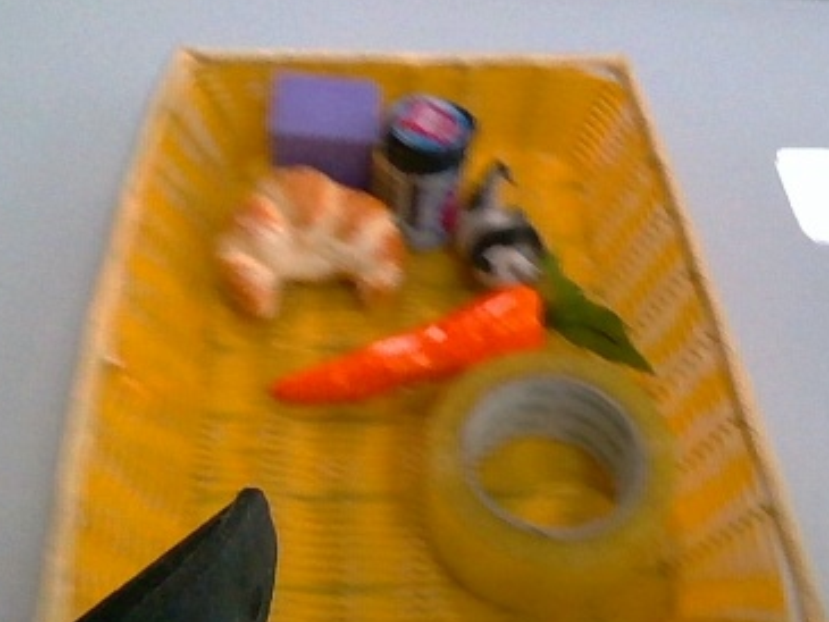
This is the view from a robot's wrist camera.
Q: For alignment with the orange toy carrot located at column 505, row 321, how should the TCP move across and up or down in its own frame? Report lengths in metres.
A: 0.029 m to the left; 0.149 m down
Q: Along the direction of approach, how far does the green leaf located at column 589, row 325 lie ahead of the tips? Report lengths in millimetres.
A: roughly 330 mm
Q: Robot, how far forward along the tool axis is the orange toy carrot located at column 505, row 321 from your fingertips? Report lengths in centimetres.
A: roughly 32.0 cm
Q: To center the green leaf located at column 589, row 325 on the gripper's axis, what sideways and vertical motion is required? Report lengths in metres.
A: 0.014 m to the right; 0.158 m down
